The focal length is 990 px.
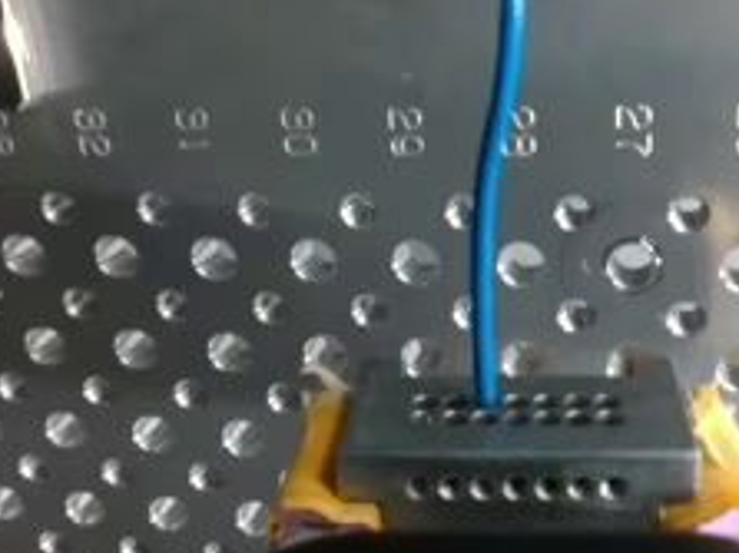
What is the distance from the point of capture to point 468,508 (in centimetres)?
11.0

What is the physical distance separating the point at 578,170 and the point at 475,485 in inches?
3.09

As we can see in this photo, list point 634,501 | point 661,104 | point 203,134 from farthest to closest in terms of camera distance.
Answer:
point 203,134 → point 661,104 → point 634,501

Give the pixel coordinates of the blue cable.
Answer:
[505,110]

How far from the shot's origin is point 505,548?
82 mm

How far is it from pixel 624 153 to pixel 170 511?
129mm

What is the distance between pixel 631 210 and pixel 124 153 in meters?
0.10

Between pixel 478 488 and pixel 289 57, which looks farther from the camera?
pixel 289 57

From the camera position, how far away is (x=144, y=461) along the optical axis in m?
0.22

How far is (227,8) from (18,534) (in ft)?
0.44

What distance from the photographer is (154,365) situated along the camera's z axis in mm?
212

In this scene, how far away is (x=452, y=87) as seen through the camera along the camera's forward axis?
0.17 metres

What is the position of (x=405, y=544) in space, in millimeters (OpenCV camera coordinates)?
(3, 22, 83)

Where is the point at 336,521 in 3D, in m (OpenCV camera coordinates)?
(-0.004, 0.027, 0.111)

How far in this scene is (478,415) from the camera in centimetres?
11.5

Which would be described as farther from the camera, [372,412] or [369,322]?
[369,322]

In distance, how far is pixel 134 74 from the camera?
18.8cm

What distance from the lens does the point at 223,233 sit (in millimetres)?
195
